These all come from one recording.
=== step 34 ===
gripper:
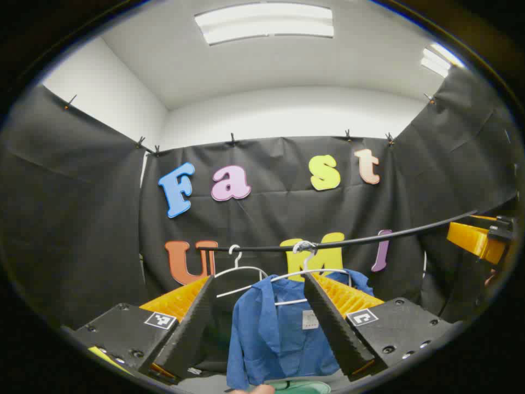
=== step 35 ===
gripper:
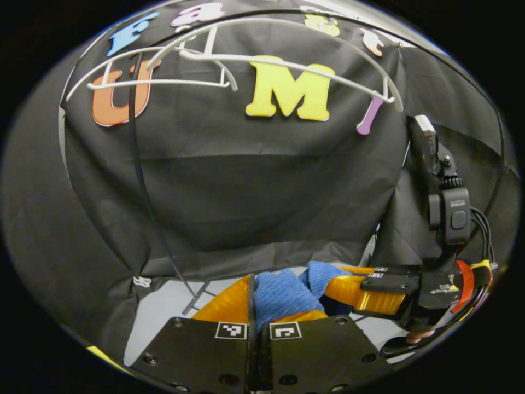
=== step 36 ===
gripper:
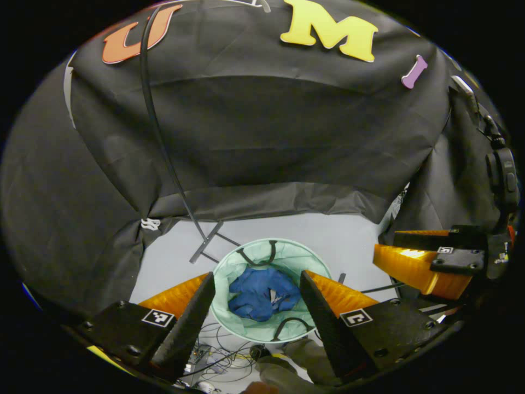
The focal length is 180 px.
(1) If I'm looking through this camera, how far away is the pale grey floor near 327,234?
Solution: 928 mm from the camera.
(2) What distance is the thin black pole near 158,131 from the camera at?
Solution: It's about 364 mm away.
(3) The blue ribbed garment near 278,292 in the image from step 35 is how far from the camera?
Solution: Its depth is about 101 mm.
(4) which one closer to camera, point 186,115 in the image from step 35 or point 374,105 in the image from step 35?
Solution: Point 186,115 in the image from step 35 sits closer.
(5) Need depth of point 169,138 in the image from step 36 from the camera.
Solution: 510 mm, roughly.
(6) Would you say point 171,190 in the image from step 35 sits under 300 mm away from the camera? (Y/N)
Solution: N
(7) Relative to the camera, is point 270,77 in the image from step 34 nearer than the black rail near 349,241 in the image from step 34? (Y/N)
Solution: N
